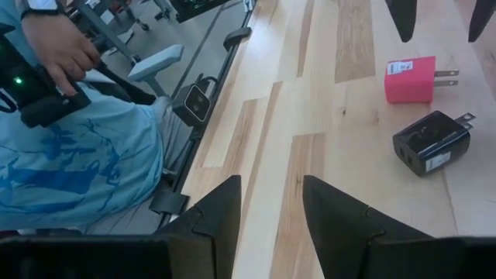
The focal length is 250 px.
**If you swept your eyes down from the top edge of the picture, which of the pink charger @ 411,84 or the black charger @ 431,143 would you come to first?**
The pink charger

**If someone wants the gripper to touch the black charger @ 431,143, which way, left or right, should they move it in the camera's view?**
Right

